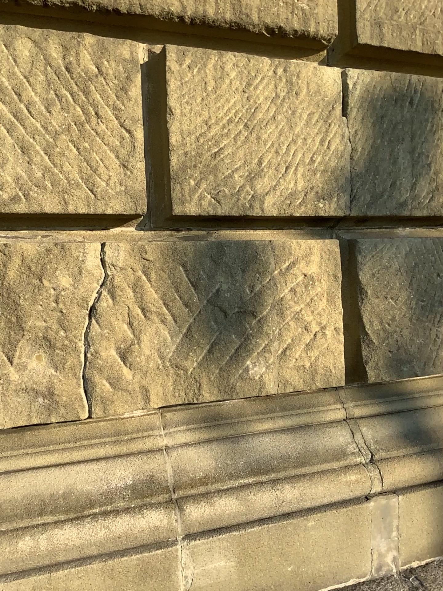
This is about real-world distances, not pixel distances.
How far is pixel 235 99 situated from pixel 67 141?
1.55ft

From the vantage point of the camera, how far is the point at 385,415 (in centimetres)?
156

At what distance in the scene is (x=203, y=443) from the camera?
4.50 ft

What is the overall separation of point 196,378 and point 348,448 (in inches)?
20.5

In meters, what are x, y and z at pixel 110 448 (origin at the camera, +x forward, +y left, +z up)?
(1.30, 0.29, -0.42)

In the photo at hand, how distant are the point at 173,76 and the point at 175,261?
487mm

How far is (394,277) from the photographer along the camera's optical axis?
60.6 inches

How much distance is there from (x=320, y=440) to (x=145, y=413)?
53 centimetres

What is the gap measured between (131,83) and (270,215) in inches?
19.9

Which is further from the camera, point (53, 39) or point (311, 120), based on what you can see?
point (311, 120)

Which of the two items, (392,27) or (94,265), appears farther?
(392,27)

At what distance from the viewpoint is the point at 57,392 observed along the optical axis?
3.95ft

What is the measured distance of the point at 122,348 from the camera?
1254 millimetres

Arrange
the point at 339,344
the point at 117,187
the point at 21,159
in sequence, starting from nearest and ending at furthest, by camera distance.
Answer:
the point at 21,159
the point at 117,187
the point at 339,344

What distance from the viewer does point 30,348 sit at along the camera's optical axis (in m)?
1.18

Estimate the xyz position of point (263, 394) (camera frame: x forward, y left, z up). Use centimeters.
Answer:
(141, -12, -30)

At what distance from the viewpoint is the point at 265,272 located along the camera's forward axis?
1.38 m

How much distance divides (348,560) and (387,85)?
1.40 m

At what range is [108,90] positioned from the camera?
1221mm

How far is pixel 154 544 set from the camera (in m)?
1.20

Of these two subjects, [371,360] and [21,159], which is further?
[371,360]

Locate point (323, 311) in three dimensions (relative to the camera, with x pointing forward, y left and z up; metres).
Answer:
(1.44, -0.30, -0.07)

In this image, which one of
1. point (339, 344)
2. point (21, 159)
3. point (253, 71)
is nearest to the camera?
point (21, 159)
